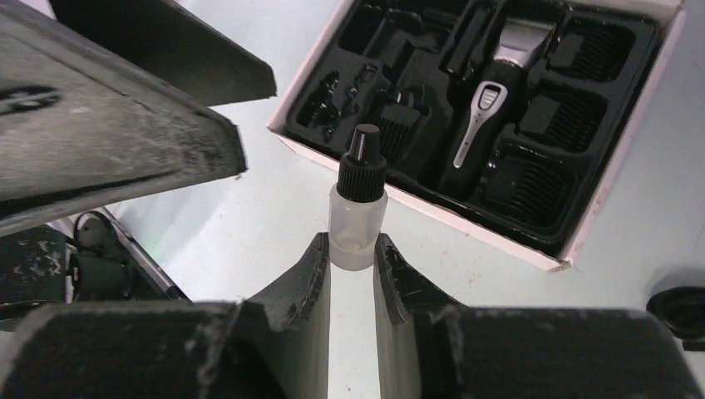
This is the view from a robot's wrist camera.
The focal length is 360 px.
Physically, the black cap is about 25 millimeters in length.
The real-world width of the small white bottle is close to 19 millimeters.
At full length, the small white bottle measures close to 51 millimeters.
